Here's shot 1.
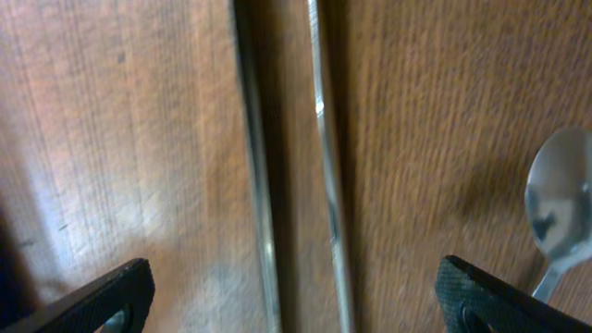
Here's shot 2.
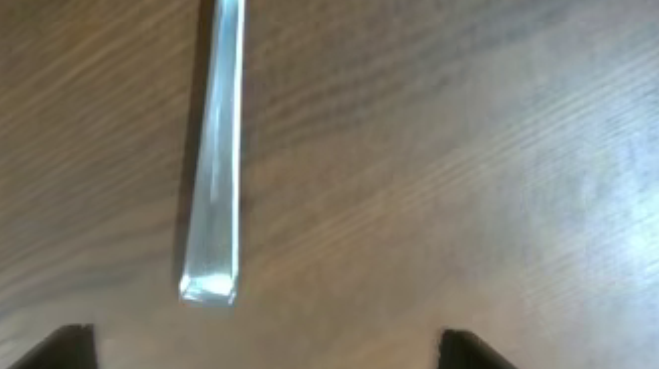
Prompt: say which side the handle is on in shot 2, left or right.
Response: left

